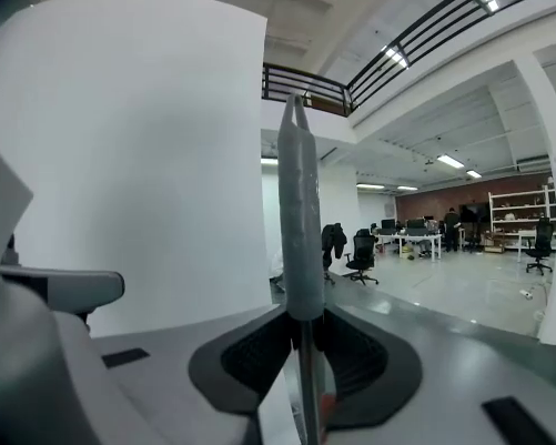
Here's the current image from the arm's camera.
As for the surface at (323, 202) and the surface at (208, 242), the farther away is the surface at (323, 202).
Along the camera's viewing axis, the surface at (323, 215) is 3.39 m out.
A string stretched from the surface at (208, 242) to the surface at (323, 215) would measure 3.22 m.
Of the surface at (199, 95) and the surface at (411, 270), the camera is closer to the surface at (199, 95).
The range from the camera to the surface at (159, 271) is 0.33 m.
The camera sees the surface at (362, 147) at a depth of 2.28 m.
